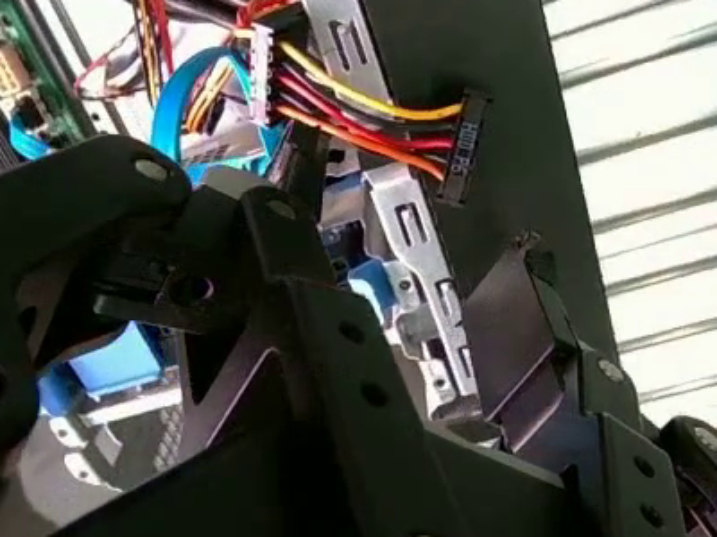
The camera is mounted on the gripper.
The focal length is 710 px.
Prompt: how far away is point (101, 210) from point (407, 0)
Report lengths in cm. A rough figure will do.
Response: 9 centimetres or so.

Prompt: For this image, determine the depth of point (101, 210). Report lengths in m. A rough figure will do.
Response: 0.09 metres or so.

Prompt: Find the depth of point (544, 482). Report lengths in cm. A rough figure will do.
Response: I'd say 9 centimetres.

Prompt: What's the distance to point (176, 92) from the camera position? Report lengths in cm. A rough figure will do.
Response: It's about 18 centimetres away.

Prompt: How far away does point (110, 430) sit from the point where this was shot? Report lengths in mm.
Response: 254 millimetres or so.

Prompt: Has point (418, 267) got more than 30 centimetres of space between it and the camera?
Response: nope

